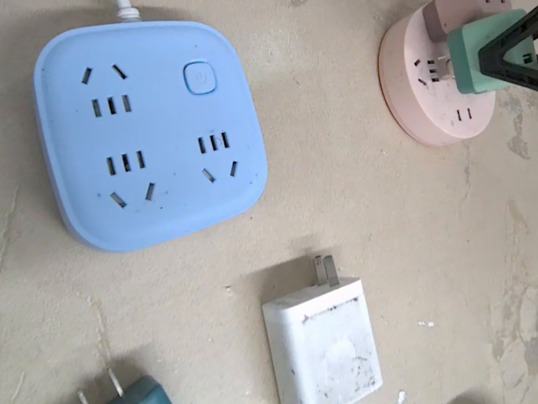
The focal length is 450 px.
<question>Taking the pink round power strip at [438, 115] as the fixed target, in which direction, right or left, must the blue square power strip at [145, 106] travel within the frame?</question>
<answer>right</answer>
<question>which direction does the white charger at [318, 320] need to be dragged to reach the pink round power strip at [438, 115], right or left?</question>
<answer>right</answer>
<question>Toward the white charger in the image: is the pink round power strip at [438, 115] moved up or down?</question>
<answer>down</answer>
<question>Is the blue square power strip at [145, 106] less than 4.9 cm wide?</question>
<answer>nope</answer>
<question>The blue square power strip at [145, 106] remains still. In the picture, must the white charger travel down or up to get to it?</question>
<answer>up</answer>
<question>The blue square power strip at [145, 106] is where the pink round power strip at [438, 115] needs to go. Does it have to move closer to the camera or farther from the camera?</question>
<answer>closer</answer>
